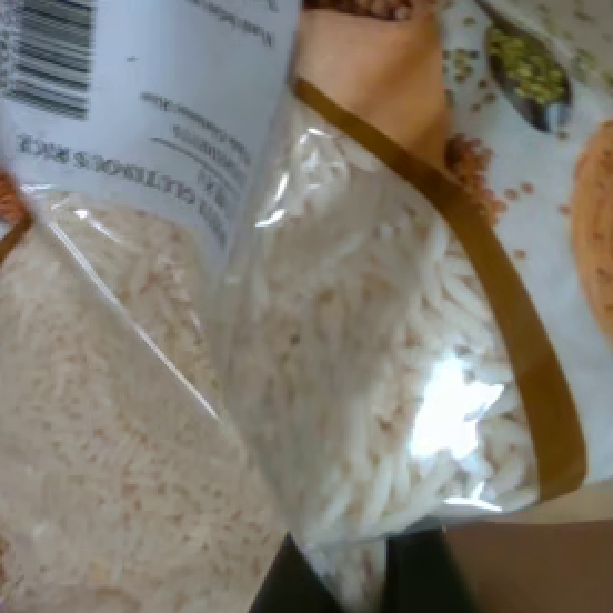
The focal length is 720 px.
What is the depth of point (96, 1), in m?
0.110
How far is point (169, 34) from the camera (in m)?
0.110
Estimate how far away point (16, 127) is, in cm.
11.1
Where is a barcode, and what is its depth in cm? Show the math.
Location: (52, 36)
Edges: (13, 17), (93, 25)
Size in the image = √((93 − 13)² + (25 − 17)²) = 80 px
True size ≈ 1.3 cm
Distance = focal length × true size / size in the image = 720 × 1.3 / 80 = 11.7 cm
